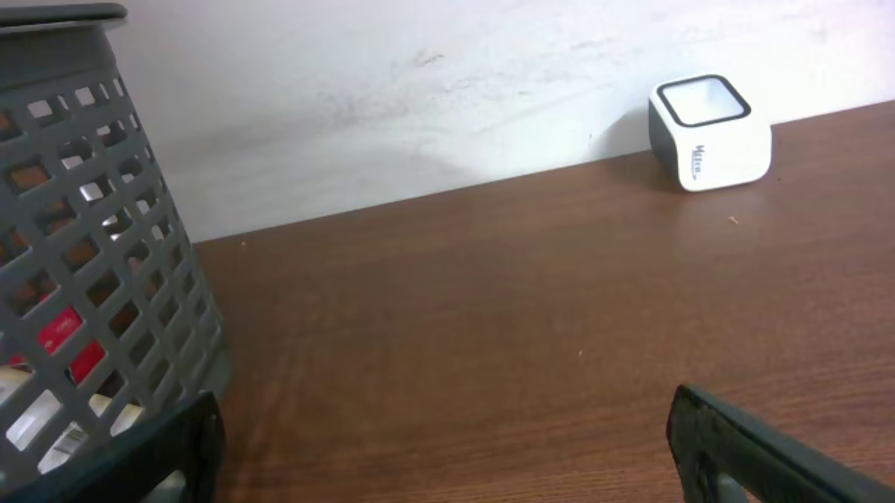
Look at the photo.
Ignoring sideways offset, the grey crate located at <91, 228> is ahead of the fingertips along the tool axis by 16.3 cm.
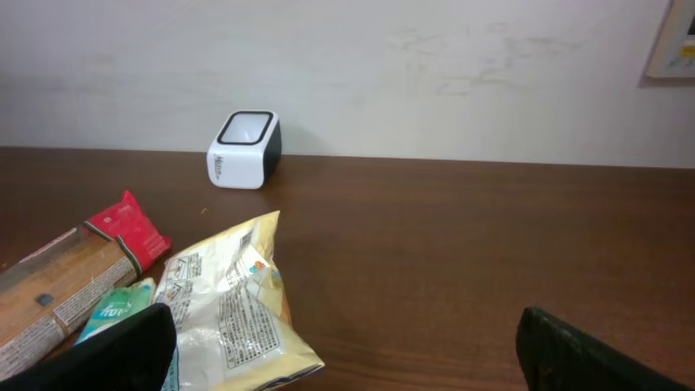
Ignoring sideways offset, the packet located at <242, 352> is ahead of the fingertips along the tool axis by 9.2 cm.
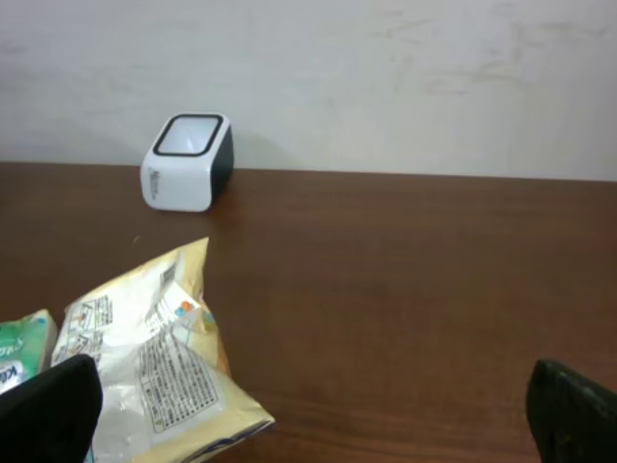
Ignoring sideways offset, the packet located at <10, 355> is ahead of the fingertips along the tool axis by 16.5 cm.
